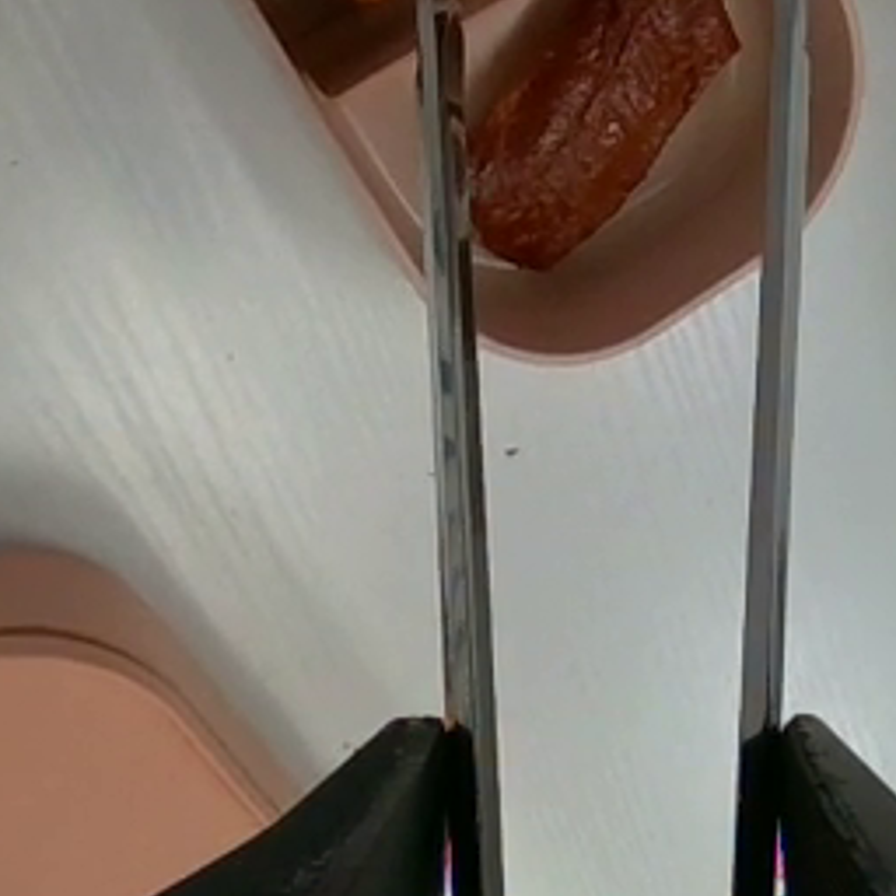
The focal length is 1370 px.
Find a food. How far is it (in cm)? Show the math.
Position in the image: (572, 134)
Edges: (540, 53), (663, 146)
Span in pixels = √((663 − 540)² + (146 − 53)²) = 154 px
True span ≈ 3.1 cm
Depth = focal length × true span / span in pixels = 1370 × 3.1 / 154 = 27.6 cm
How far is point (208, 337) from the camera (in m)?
0.290
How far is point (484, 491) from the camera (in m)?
0.330
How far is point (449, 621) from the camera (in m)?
0.334
